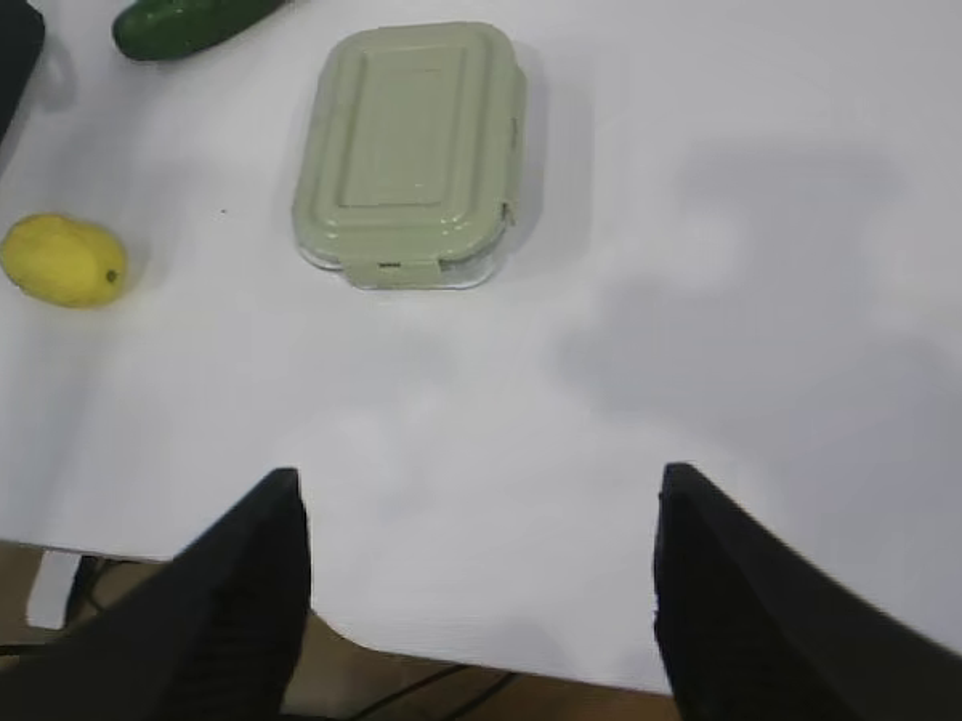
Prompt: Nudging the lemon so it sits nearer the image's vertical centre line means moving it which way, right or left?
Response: Right.

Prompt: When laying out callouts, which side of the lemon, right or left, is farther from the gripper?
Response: Left.

